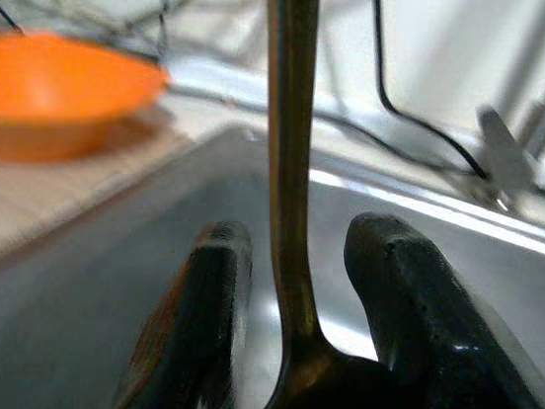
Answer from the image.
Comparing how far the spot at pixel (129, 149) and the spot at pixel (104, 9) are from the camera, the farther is the spot at pixel (104, 9).
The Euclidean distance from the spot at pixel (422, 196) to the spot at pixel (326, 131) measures thirteen centimetres.
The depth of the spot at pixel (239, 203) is thirty-five centimetres.
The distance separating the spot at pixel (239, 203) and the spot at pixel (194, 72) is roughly twenty-one centimetres.
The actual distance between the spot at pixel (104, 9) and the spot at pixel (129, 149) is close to twenty-seven centimetres.
